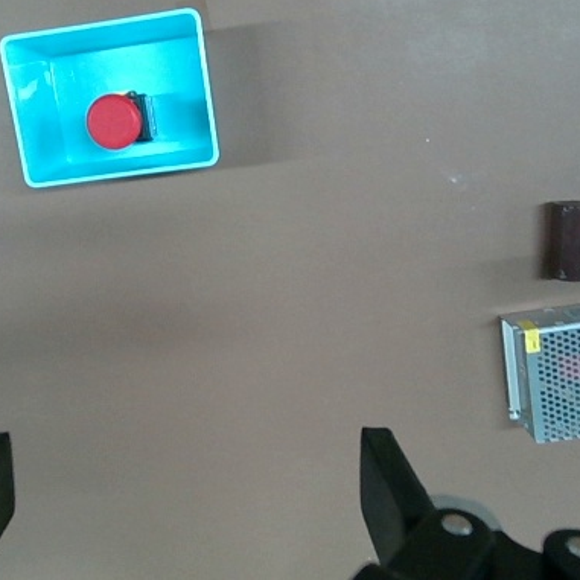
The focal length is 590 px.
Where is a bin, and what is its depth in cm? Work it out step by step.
Position in the image: (102, 29)
Edges: (13, 116), (208, 85)
Apparent span = √((208 - 13)² + (116 - 85)²) = 197 px
Actual span ≈ 15.5 cm
Depth = focal length · actual span / apparent span = 590 · 15.5 / 197 = 46.4 cm
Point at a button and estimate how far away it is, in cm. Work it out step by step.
Position in the image: (113, 122)
Edges: (102, 96), (126, 145)
Apparent span = √((126 - 102)² + (145 - 96)²) = 55 px
Actual span ≈ 3.8 cm
Depth = focal length · actual span / apparent span = 590 · 3.8 / 55 = 40.8 cm
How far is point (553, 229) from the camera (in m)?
0.482
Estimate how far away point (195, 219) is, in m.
0.506
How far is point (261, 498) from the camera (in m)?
0.553
